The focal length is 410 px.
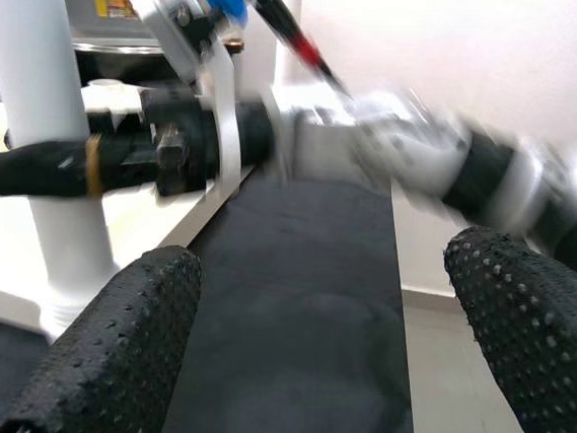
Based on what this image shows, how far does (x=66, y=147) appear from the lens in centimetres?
20.8

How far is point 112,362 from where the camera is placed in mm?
60

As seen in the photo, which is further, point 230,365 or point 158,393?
point 230,365

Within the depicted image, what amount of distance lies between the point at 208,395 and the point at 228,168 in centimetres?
13.8

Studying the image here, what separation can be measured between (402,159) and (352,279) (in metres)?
0.152

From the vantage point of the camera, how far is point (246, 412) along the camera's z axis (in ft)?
0.796

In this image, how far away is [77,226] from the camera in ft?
0.769

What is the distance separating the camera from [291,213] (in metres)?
0.448

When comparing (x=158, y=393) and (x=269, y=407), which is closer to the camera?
(x=158, y=393)

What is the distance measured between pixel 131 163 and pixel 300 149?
0.096 meters

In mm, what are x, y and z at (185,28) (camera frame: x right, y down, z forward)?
(-52, -95, 208)

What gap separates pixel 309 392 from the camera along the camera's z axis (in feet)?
0.848

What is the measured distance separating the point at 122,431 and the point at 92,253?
0.692ft

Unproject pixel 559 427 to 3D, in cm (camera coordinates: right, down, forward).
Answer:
(4.3, 3.3, 6.3)

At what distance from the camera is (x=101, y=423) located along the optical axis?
0.058 m

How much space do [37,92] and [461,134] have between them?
227 mm

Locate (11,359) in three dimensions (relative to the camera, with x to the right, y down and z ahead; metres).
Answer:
(-0.171, 0.088, 0.255)

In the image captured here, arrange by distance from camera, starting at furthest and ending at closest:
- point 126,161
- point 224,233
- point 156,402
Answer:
point 224,233
point 126,161
point 156,402

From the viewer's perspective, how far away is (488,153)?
0.234 meters

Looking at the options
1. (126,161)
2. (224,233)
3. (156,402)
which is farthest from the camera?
(224,233)

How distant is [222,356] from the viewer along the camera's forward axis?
10.80 inches

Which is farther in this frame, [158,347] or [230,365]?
[230,365]
